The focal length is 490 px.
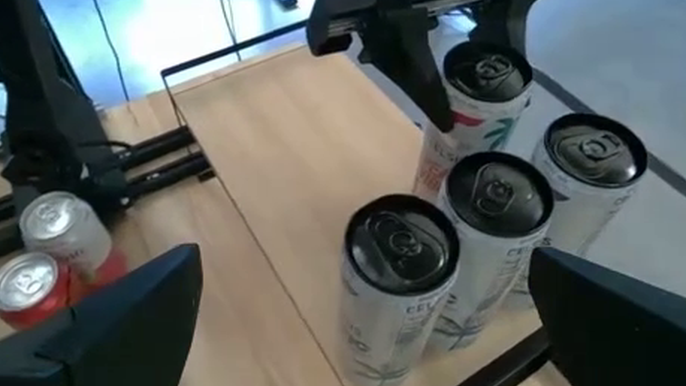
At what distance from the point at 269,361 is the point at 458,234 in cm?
32.1

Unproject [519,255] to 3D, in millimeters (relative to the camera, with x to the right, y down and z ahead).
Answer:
(87, 31, 242)

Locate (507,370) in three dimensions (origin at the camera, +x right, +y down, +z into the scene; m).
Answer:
(0.106, 0.114, 0.315)

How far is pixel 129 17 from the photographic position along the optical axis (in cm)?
232.6

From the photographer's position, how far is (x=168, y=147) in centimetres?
65.4

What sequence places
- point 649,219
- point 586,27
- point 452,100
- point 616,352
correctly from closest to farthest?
point 616,352
point 452,100
point 649,219
point 586,27

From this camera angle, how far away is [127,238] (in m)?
0.577

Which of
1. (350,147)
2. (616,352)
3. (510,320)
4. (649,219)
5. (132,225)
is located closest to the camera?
(616,352)

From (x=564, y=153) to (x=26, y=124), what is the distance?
1.540ft

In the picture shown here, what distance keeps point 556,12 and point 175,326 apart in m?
2.719

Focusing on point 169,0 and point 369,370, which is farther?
point 169,0

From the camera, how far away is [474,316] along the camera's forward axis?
298 millimetres

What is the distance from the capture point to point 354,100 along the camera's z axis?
51.2 cm

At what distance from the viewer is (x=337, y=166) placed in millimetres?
456

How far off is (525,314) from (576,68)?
2.079 m

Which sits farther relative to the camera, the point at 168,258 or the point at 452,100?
the point at 452,100

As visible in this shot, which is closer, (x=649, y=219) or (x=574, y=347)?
(x=574, y=347)

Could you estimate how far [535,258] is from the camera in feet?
0.357

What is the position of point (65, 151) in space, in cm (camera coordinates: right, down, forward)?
(-28.5, -4.2, 48.7)

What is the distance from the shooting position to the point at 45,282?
40.8cm

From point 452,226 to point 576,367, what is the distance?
14.2 centimetres

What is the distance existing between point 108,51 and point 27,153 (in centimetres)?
195.0

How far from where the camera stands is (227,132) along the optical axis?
1.585 ft
